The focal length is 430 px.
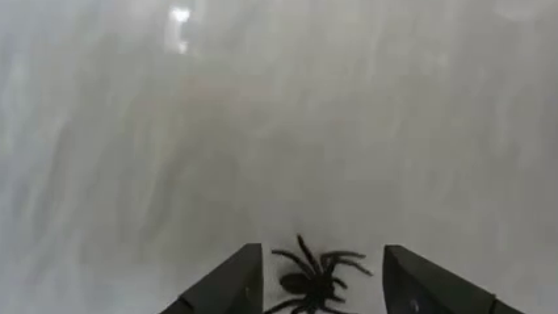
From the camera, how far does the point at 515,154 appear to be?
5.68 inches

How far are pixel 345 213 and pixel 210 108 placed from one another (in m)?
0.050

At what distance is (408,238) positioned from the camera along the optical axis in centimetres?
13.3

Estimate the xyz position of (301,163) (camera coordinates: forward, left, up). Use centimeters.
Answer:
(11.7, -0.6, -0.2)

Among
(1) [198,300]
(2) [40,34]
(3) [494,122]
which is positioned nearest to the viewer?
(1) [198,300]

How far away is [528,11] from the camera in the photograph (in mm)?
137

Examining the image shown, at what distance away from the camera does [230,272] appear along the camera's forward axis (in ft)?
0.281

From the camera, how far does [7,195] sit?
0.309 feet

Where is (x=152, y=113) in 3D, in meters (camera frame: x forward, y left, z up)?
(0.103, 0.030, 0.010)

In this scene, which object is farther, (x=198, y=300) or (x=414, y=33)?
(x=414, y=33)

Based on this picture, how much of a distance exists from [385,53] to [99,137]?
7.9 cm

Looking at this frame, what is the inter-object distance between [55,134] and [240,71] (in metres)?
0.045

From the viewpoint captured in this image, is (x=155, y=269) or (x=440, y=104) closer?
(x=155, y=269)

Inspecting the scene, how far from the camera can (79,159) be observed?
0.323 feet

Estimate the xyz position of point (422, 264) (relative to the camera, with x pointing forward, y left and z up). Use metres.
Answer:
(0.090, -0.031, -0.023)

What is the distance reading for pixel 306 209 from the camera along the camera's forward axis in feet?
0.393

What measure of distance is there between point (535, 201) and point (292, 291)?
0.317 ft

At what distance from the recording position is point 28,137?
9.4 centimetres

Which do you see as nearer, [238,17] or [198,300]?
[198,300]

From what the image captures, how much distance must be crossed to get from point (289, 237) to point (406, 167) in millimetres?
42

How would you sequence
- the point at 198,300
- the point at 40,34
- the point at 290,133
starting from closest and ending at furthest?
the point at 198,300 → the point at 40,34 → the point at 290,133

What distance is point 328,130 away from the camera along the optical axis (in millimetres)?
119

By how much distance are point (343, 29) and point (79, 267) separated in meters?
0.090
